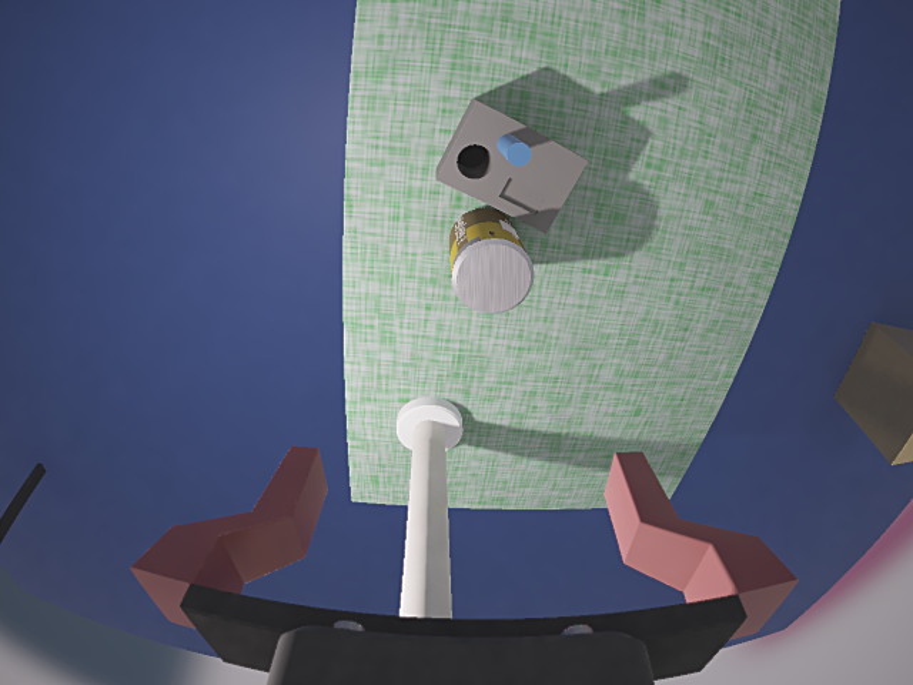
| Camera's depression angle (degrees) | 58 |
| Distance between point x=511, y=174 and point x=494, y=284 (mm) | 103 |
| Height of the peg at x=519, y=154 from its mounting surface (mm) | 62 |
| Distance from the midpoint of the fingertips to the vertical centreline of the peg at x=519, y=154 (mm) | 65 |
